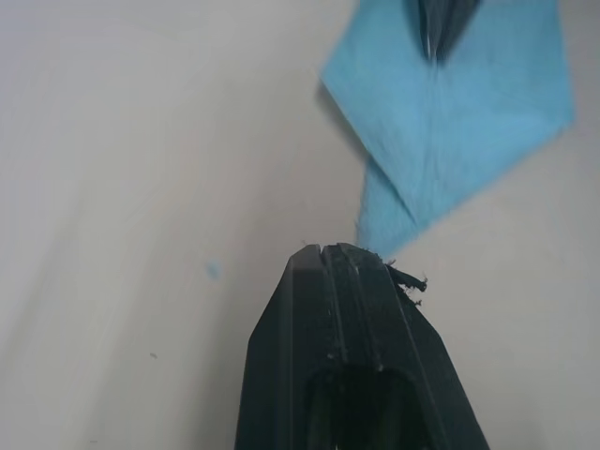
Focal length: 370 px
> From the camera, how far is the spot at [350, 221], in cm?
11.7 cm
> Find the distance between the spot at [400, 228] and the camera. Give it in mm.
118 mm
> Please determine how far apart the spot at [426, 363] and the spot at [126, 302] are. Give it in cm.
8.9 cm
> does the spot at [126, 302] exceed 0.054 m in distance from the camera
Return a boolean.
True
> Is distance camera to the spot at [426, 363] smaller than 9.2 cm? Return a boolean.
True
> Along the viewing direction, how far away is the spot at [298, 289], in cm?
6.8 cm
